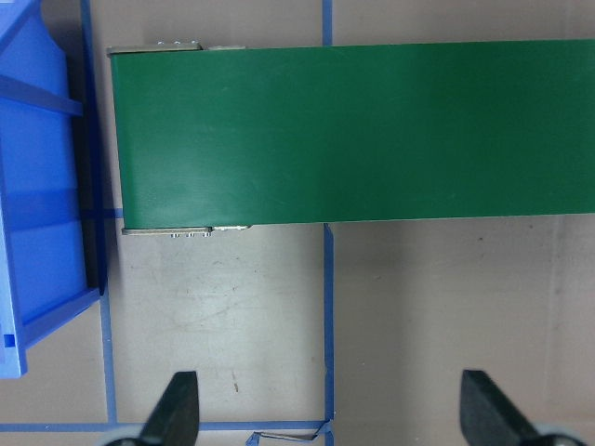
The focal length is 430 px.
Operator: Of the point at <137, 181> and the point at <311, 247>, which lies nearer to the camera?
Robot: the point at <137, 181>
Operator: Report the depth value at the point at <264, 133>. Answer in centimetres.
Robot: 37.3 cm
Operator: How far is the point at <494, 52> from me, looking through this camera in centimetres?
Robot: 36.7 cm
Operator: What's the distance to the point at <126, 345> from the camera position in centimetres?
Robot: 46.6 cm
